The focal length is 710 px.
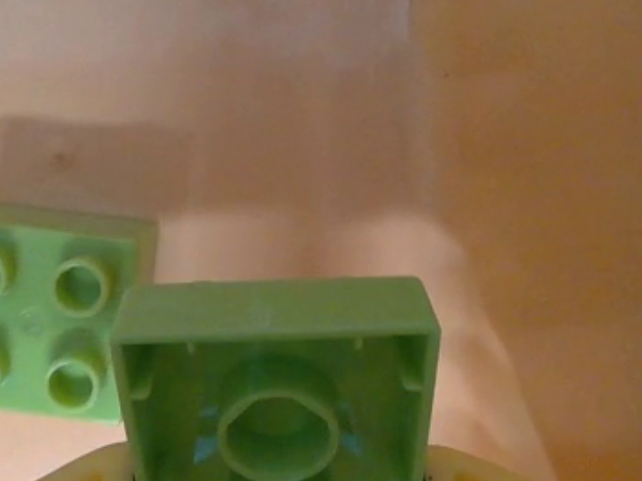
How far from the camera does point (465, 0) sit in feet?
0.402

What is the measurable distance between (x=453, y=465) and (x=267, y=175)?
64mm

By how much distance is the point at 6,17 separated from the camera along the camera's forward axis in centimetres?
12.2

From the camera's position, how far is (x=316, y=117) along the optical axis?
128 mm

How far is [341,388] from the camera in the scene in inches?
3.03

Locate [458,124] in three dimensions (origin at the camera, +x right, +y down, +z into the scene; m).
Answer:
(0.024, -0.021, 0.128)

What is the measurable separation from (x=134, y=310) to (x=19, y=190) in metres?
0.067

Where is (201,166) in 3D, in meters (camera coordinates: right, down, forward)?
(-0.022, -0.014, 0.129)

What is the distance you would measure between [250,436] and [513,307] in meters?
0.061

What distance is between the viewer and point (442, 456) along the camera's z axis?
0.088 metres

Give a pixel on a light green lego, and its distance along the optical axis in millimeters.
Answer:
(274, 452), 77 millimeters

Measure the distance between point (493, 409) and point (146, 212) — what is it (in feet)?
0.239

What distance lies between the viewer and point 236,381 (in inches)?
2.93

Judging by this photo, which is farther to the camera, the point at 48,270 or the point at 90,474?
the point at 48,270

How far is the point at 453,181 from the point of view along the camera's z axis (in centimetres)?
13.0

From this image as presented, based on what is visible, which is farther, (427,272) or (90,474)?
(427,272)

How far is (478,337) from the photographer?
0.133 metres
